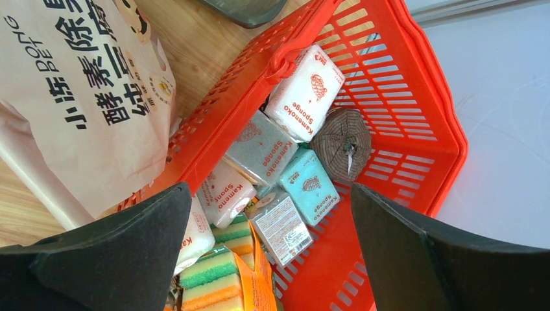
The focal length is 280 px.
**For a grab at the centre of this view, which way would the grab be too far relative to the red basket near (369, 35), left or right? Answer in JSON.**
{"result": "left"}

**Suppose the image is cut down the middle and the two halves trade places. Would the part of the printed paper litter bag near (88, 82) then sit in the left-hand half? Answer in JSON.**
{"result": "no"}

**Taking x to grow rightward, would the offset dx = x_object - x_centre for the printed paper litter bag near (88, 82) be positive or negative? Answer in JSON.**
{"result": "negative"}

